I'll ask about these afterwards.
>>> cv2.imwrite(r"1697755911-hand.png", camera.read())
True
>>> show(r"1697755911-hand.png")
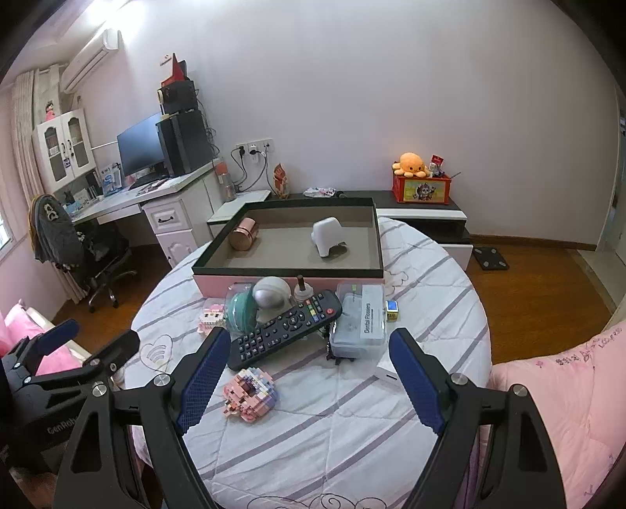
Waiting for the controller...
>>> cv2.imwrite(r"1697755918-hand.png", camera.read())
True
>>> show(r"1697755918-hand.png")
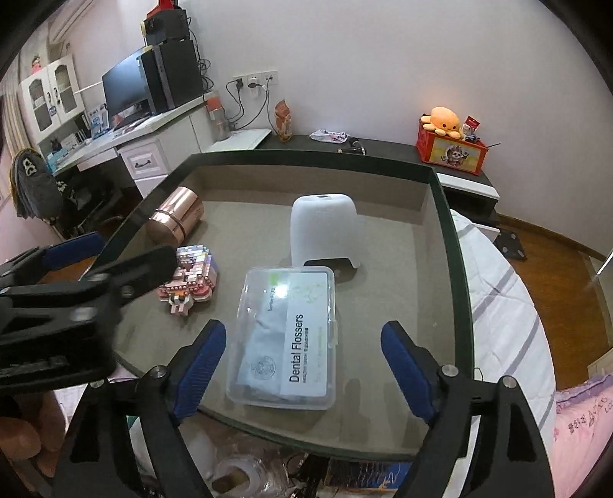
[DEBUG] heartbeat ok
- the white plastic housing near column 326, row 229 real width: 5 centimetres
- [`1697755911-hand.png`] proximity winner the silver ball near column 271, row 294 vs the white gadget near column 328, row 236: the silver ball
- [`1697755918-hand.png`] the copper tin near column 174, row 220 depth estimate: 20 centimetres
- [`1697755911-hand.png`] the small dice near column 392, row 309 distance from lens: 29 centimetres
